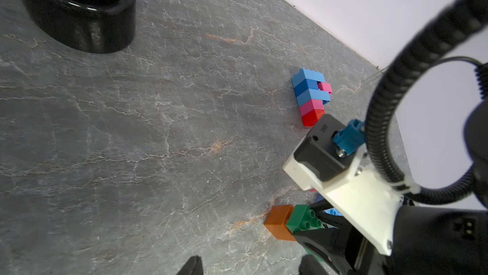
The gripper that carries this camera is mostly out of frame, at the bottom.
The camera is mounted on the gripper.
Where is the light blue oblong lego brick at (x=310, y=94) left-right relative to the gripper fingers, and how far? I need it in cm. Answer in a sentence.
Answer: For the fingers to line up with the light blue oblong lego brick at (x=310, y=94), the hand should shift 11.6 centimetres right.
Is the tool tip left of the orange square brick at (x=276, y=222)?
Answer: Yes.
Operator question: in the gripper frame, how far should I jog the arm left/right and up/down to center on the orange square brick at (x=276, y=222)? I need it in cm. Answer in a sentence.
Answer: Aligning the claw with the orange square brick at (x=276, y=222) in the end effector's frame takes 3.6 centimetres right and 8.5 centimetres down.
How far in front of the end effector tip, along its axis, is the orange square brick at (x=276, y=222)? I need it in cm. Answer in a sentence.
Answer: The forward offset of the orange square brick at (x=276, y=222) from the gripper's fingertips along the tool axis is 11.7 centimetres.
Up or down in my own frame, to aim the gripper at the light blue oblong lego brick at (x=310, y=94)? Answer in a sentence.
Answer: In the gripper's frame, the vertical direction toward the light blue oblong lego brick at (x=310, y=94) is up.
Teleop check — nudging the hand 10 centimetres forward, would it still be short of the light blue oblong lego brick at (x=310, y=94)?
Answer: Yes.
